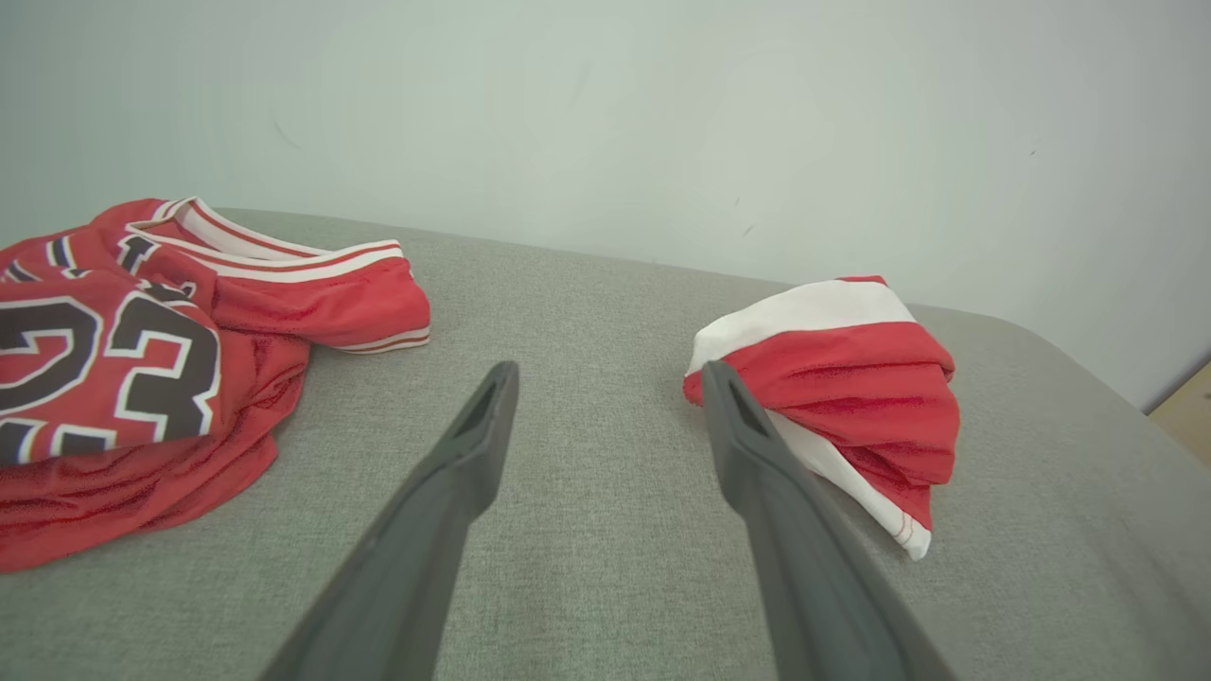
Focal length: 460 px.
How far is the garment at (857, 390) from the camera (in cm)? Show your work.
Physical size ≈ 14.9 cm
Opposite edges: (742, 309), (953, 458)
Size in the image = √((953 - 742)² + (458 - 309)²) = 258 px
Depth = focal length × physical size / size in the image = 460 × 14.9 / 258 = 26.6 cm
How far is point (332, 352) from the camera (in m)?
0.253
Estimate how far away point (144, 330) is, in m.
0.160
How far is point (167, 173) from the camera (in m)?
0.493
